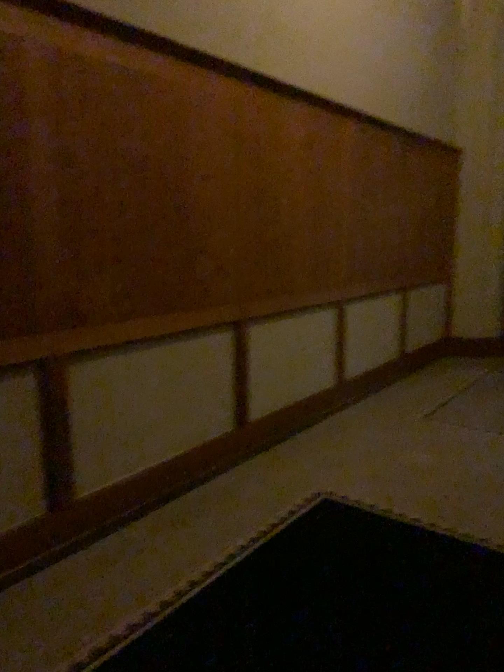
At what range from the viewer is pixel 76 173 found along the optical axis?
7.42ft

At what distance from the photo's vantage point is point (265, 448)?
3514 mm

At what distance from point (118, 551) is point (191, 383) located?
2.99 feet

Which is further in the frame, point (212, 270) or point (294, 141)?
point (294, 141)

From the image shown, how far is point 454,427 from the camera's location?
3.86 metres

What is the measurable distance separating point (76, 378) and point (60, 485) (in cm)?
46

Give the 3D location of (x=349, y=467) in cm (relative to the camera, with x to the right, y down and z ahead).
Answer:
(57, 80, 324)

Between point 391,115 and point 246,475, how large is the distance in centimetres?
302

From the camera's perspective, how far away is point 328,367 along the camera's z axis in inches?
161

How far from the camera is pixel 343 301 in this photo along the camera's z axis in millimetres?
4141

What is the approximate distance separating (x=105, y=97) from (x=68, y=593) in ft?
6.48

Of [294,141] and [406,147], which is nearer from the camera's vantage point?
[294,141]

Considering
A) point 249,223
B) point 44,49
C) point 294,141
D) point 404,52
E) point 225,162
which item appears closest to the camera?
point 44,49

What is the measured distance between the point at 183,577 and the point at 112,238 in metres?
1.43

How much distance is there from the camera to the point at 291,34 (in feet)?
11.0

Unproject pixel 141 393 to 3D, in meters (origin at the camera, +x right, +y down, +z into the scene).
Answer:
(-0.52, 0.31, 2.70)

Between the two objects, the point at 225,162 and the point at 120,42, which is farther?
the point at 225,162

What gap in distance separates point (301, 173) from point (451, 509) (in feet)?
6.95

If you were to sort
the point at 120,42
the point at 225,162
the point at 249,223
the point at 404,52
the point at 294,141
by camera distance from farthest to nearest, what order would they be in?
1. the point at 404,52
2. the point at 294,141
3. the point at 249,223
4. the point at 225,162
5. the point at 120,42

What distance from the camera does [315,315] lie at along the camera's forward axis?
3.87 meters

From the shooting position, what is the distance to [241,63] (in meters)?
3.01

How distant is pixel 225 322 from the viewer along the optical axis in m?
3.13

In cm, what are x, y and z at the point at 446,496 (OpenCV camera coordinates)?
(101, 86, 290)
